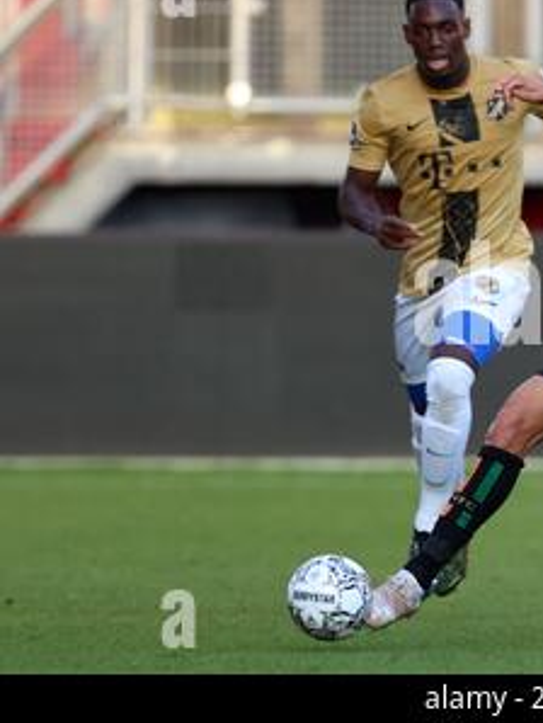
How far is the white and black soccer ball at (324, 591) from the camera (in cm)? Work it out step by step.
Edge pixels: (329, 553), (329, 640)
Physical size ≈ 29.5 cm
Size in pixels = 640 - 553 = 87 px
Focal length ≈ 2900 px
Depth = focal length · physical size / size in pixels = 2900 · 29.5 / 87 = 983.3 cm
